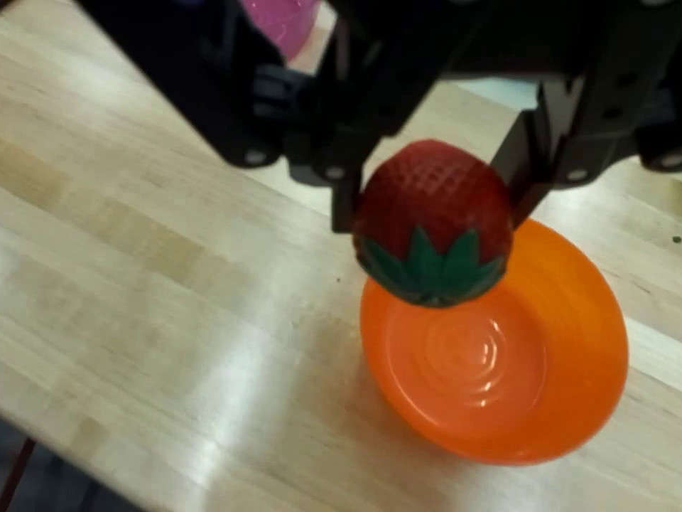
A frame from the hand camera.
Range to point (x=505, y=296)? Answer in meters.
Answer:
About 0.264 meters from the camera.
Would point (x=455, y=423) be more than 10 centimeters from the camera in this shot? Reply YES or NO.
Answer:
YES
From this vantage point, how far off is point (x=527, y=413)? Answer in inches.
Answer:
Close to 9.4 inches.
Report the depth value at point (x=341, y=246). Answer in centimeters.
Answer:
Depth: 29.1 centimeters.
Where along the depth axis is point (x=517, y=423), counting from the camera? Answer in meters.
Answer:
The depth is 0.237 meters.
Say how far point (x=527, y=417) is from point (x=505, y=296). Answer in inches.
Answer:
It comes to 2.3 inches.
